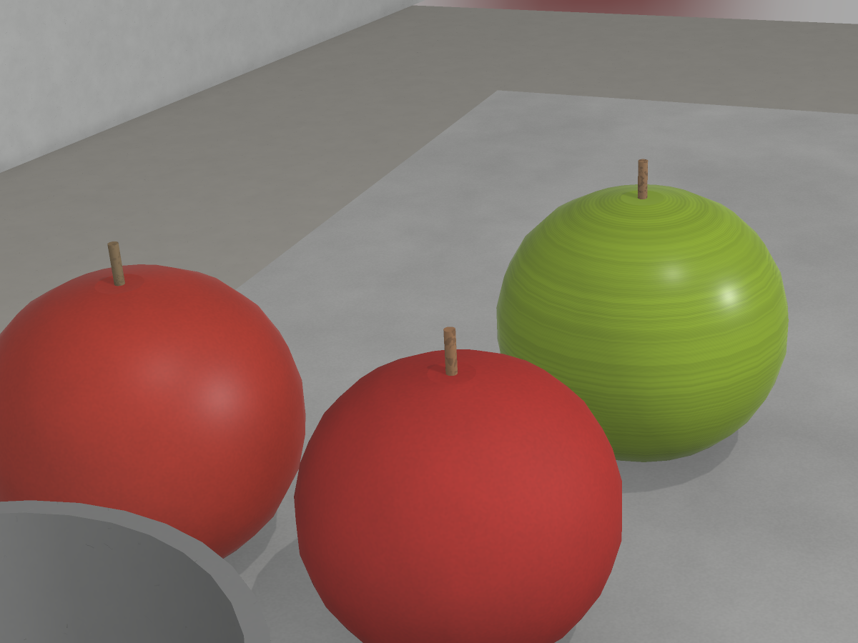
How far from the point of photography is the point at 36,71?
3475mm

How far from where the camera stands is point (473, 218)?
539 mm

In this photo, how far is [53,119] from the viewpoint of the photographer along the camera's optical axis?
3557 millimetres

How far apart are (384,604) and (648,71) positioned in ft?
12.706

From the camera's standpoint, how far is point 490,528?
25.6cm

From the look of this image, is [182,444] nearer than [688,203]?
Yes

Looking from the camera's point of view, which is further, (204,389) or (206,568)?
(204,389)

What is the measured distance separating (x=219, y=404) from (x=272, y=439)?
0.017 metres

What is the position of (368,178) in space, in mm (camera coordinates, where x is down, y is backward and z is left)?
(-351, -3246, 148)

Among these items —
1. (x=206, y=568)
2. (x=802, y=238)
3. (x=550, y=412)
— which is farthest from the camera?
(x=802, y=238)

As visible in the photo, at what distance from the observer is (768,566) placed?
320 mm

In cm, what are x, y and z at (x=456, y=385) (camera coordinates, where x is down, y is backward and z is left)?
(1.3, -27.2, -0.6)

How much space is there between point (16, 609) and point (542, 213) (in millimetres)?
380

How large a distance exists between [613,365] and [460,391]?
69 millimetres

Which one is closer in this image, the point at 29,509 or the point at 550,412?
the point at 29,509

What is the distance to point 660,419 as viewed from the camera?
1.090 ft

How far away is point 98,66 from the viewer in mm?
3662

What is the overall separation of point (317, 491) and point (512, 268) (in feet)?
0.352

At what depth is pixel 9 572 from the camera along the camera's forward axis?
0.183 meters

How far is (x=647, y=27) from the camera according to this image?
448.5 cm

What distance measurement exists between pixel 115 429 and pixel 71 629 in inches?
4.13

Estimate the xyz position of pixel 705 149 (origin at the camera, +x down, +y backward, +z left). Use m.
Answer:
(-0.078, -0.602, -0.125)

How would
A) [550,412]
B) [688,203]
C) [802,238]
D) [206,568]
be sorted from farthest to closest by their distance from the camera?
[802,238], [688,203], [550,412], [206,568]
